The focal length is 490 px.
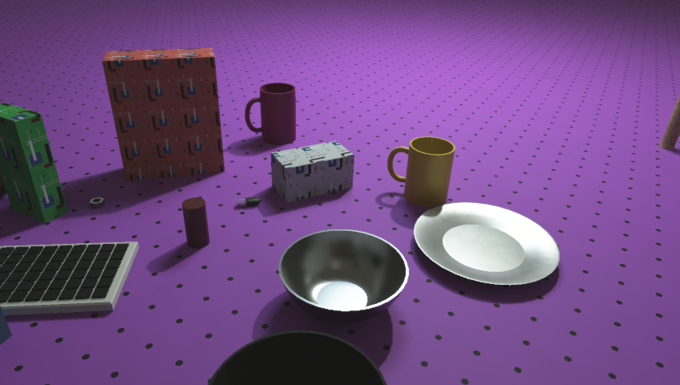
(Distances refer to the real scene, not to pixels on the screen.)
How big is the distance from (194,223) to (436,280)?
348mm

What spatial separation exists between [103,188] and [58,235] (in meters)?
0.15

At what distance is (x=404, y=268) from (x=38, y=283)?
1.502 ft

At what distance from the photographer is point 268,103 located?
1008 millimetres

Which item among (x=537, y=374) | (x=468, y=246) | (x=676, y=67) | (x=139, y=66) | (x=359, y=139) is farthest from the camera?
(x=676, y=67)

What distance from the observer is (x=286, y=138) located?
3.438ft

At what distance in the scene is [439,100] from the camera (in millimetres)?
1343

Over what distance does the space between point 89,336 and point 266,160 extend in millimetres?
498

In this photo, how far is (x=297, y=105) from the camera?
4.163 ft

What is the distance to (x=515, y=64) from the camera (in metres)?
1.71

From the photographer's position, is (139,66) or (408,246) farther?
(139,66)

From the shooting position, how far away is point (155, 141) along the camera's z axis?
0.87 m

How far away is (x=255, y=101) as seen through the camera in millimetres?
1010

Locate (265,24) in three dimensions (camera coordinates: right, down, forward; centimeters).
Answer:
(-32.5, -73.5, 215.6)

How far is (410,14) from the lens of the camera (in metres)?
2.50

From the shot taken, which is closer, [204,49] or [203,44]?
[204,49]

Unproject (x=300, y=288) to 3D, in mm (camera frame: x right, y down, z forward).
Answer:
(-51, 123, 630)

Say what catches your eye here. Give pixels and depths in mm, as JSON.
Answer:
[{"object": "box", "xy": [165, 111], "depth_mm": 847}, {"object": "bowl", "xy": [343, 274], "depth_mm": 670}]
